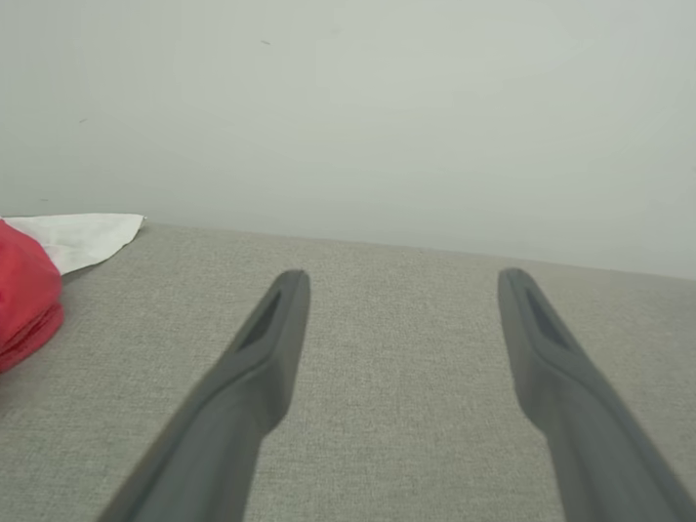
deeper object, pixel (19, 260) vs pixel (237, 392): pixel (19, 260)
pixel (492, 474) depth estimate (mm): 254
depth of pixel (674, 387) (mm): 320
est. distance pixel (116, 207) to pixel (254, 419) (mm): 651
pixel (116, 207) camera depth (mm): 662
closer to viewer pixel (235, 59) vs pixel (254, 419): pixel (254, 419)
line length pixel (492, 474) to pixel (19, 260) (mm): 305
